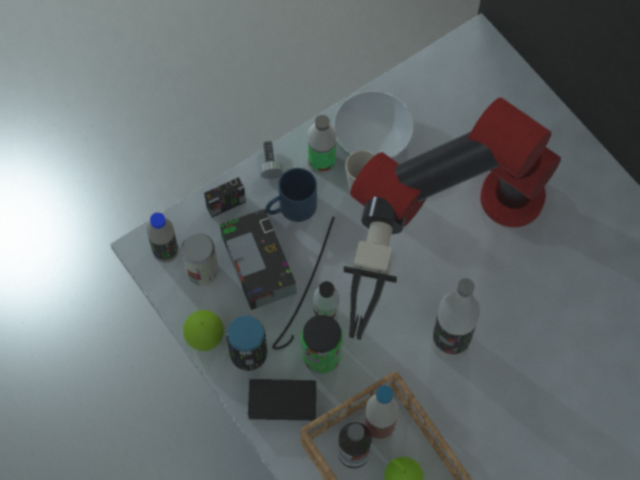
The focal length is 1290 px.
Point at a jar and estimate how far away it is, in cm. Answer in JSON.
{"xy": [247, 343], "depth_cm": 245.0}
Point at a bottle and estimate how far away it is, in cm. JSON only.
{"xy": [381, 415], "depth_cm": 235.1}
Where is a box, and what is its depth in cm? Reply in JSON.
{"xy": [258, 259], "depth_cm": 259.1}
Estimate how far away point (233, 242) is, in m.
2.607
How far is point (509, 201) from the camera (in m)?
2.643
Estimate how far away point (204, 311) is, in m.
2.540
